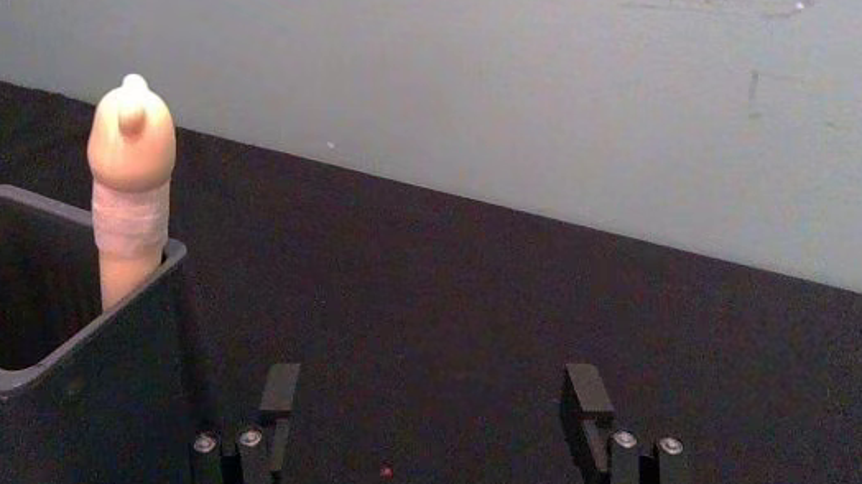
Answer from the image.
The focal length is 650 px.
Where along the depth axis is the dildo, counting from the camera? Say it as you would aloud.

five inches

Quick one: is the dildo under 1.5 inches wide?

yes

